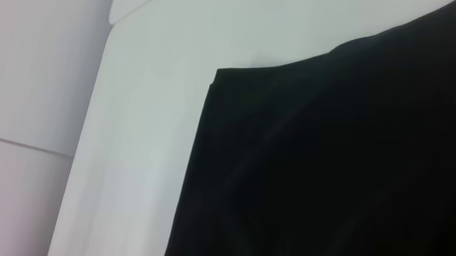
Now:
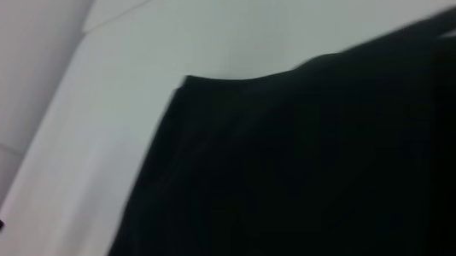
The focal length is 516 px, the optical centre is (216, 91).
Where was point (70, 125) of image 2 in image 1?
[114, 126]
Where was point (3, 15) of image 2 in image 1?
[27, 20]
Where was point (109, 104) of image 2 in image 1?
[152, 102]
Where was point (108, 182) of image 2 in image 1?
[166, 188]
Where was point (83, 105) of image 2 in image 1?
[124, 104]
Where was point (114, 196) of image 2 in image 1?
[176, 204]
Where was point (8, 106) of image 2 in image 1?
[48, 112]
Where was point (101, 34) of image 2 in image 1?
[129, 25]
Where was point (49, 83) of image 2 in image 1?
[84, 82]
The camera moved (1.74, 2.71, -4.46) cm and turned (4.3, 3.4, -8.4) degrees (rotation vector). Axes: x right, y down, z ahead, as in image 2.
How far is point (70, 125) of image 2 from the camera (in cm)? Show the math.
In image 1: (114, 126)
Lens distortion: small
Corrected for the turn = (114, 126) rotated by (-4.3, -3.4, 8.4) degrees = (74, 148)
Shift in y = 148 − 125 = 23 px
Pixels from centre = 148 − 91 = 57 px
Depth = (focal length × move down − pixels from centre × move ahead) ÷ shift = (516 × 2.71 − 57 × (-4.46)) ÷ 23 = (1398.36 − (-254.22)) ÷ 23 = 1652.58 ÷ 23 = 71.9 cm
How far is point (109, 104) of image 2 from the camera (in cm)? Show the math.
In image 1: (152, 102)
Lens distortion: small
Corrected for the turn = (152, 102) rotated by (-4.3, -3.4, 8.4) degrees = (117, 129)
Shift in y = 129 − 104 = 25 px
Pixels from centre = 129 − 91 = 38 px
Depth = (focal length × move down − pixels from centre × move ahead) ÷ shift = (516 × 2.71 − 38 × (-4.46)) ÷ 25 = (1398.36 − (-169.48)) ÷ 25 = 1567.84 ÷ 25 = 62.7 cm
